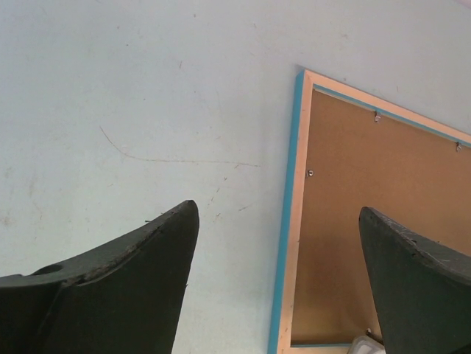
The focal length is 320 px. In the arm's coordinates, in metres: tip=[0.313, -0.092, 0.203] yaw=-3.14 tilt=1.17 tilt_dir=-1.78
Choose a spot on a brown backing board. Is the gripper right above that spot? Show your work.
Brown backing board: pixel (385, 165)
Where the gripper would land: (193, 236)
Error right in the image ≈ 0.258 m
Error up in the image ≈ 0.103 m
Image right, in the arm's axes = (cos(yaw), sin(yaw)) = (cos(-3.14), sin(-3.14)) = (-1.000, -0.002)
Image up, in the arm's axes = (-sin(yaw), cos(yaw)) = (0.002, -1.000)
Move = error right × image right + error up × image up = 0.258 × (-1.000, -0.002) + 0.103 × (0.002, -1.000) = (-0.258, -0.104) m
Target = tip + move = (0.313, -0.092) + (-0.258, -0.104) = (0.055, -0.196) m
Distance to move = √((-0.258)² + (-0.104)²) = 0.278 m
Lined up (within 0.02 m)? 0.278 ≥ 0.02, so no
